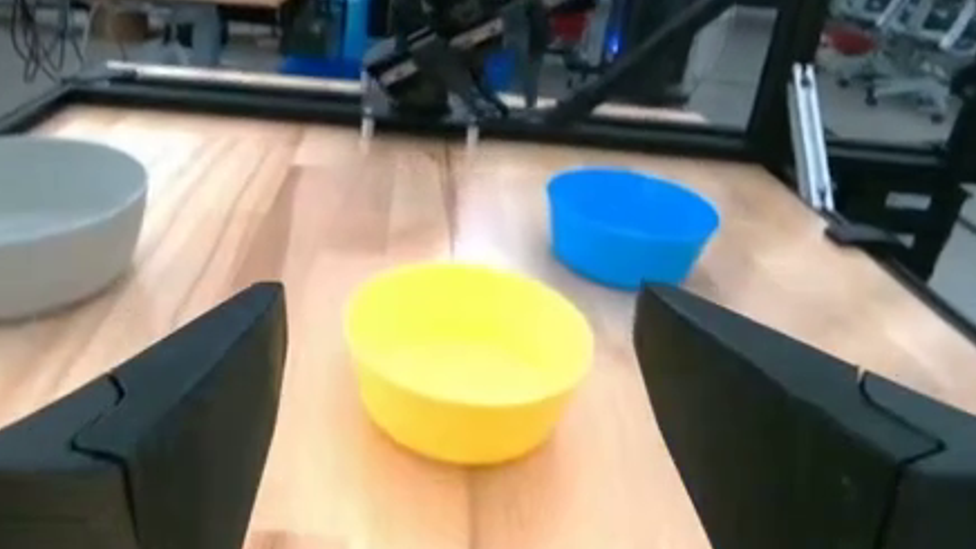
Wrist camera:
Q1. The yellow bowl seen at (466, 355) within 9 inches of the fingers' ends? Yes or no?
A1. No

